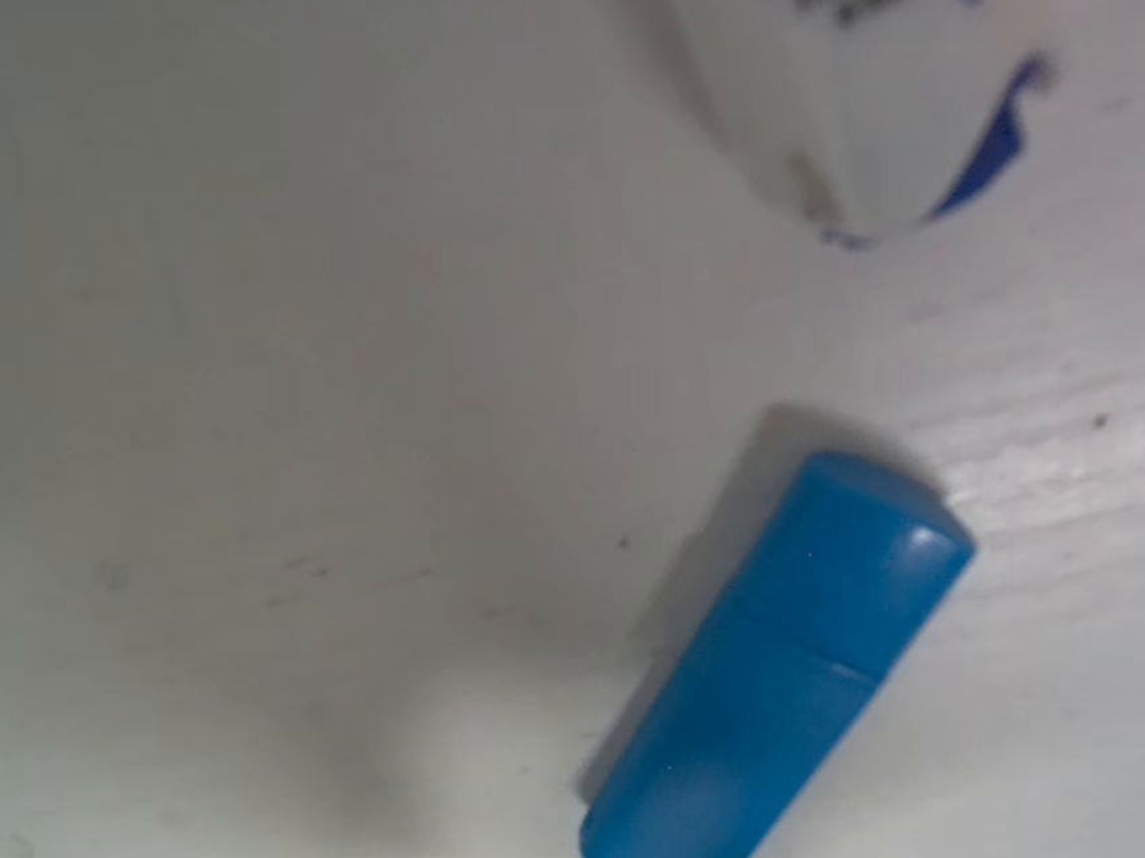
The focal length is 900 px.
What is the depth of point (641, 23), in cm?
6.2
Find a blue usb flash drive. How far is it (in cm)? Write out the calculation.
Pixel: (778, 681)
Endpoints: (692, 632), (842, 739)
Span in the image = sqrt((842 - 692)^2 + (739 - 632)^2) = 184 px
Physical span: about 1.8 cm
Depth = focal length * physical span / span in the image = 900 * 1.8 / 184 = 8.8 cm
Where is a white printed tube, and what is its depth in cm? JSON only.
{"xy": [852, 7], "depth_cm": 4.7}
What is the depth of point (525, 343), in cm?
7.4
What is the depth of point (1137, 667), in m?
0.086
